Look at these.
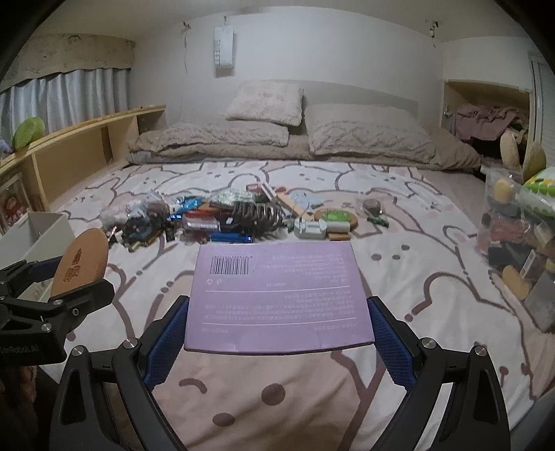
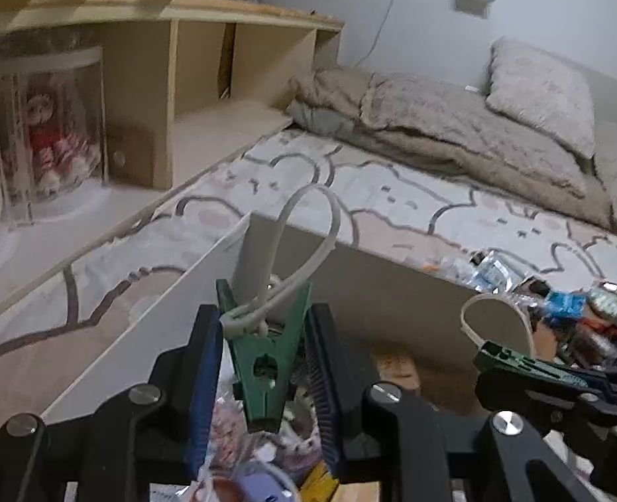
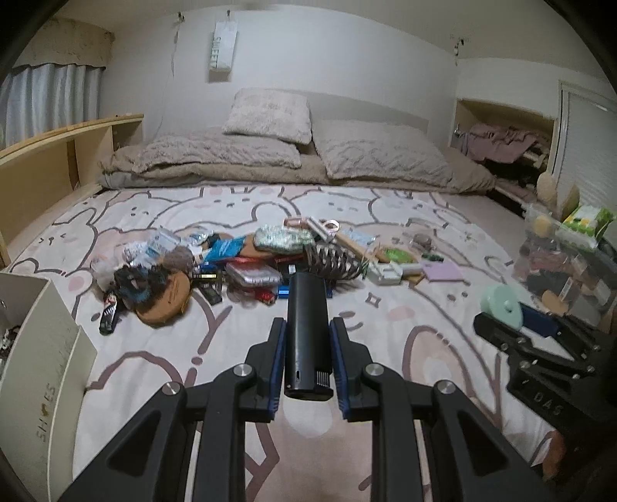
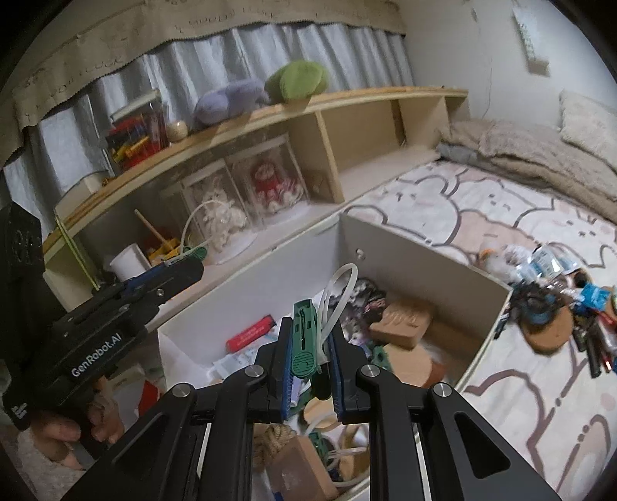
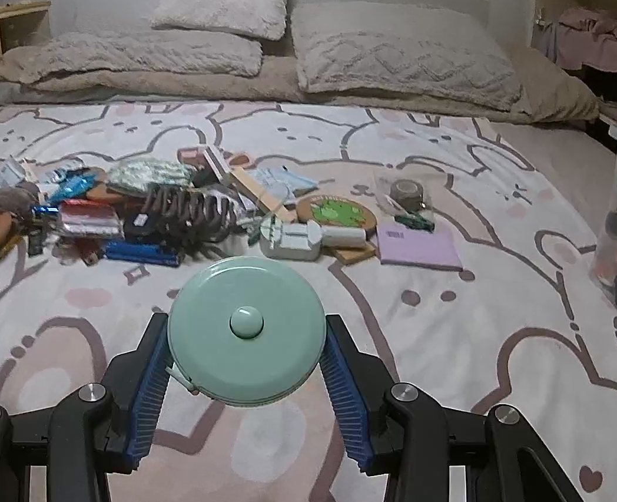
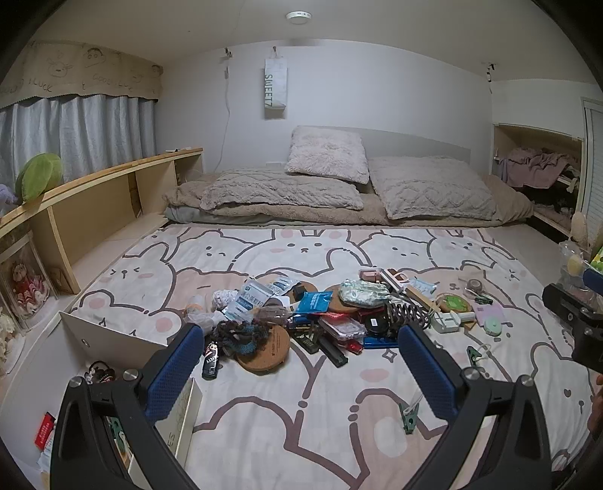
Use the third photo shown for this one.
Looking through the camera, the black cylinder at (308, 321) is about 11.6 cm away.
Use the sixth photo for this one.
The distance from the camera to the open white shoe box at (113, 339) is 23.2 cm.
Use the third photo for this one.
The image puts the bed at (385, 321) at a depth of 31.9 cm.
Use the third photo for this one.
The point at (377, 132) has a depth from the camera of 97.3 cm.
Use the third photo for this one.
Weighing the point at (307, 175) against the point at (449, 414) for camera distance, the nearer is the point at (449, 414).
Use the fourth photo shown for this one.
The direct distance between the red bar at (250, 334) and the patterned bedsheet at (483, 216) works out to 57.4 cm.
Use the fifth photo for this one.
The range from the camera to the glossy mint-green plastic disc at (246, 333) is 10.3 cm.
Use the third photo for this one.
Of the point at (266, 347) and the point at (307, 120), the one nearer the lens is the point at (266, 347).
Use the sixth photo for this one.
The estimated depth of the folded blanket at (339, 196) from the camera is 92.0 cm.
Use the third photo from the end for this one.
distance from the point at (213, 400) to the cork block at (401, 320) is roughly 24.9 cm
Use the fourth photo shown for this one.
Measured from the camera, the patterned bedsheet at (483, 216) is 46.9 cm away.
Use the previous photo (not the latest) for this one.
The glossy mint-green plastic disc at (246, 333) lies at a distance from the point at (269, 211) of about 31.4 cm.
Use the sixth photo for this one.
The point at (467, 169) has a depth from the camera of 97.5 cm.
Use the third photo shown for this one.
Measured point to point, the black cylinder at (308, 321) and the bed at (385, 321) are 23.8 cm apart.
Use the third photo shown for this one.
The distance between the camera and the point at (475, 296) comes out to 37.5 cm.
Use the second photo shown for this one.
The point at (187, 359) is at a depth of 9.4 cm.
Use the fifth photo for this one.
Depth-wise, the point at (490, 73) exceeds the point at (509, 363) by 57.9 cm.
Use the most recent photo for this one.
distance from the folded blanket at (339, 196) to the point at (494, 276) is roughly 66.7 cm
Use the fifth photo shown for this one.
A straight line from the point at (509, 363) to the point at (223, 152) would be 48.8 cm long.
